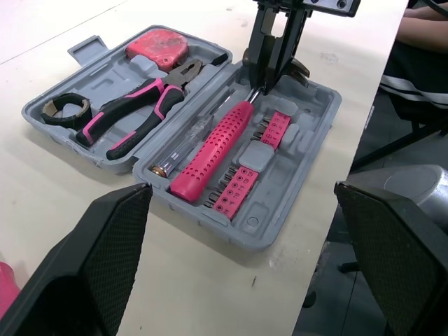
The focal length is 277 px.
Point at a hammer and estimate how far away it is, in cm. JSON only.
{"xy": [300, 71], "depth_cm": 27.2}
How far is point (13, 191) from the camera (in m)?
0.21
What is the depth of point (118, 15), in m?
0.40
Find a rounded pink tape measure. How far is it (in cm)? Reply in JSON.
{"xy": [157, 47], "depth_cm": 31.3}
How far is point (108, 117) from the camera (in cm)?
24.7
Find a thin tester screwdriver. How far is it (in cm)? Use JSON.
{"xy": [197, 130], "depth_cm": 24.6}
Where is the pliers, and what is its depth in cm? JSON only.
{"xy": [141, 105], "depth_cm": 26.7}
